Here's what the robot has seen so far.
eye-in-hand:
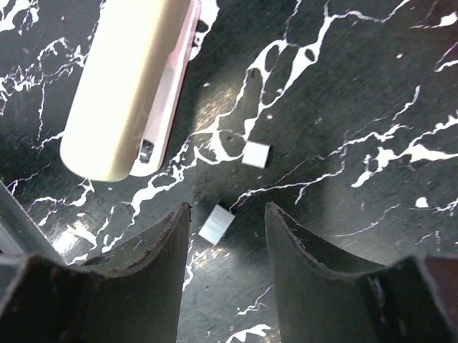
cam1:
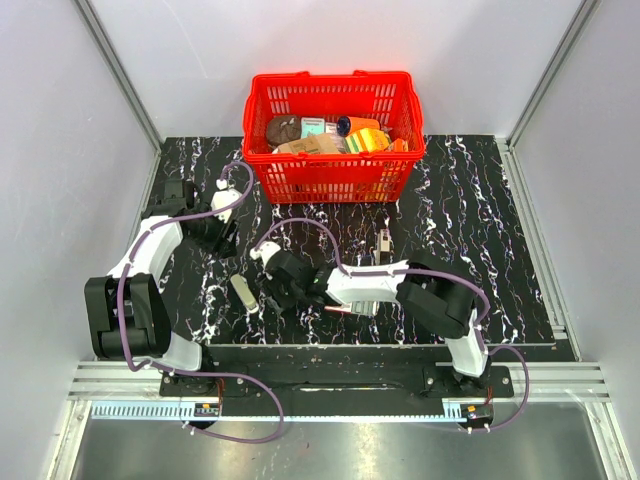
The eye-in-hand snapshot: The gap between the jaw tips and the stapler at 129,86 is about 7.7 centimeters.
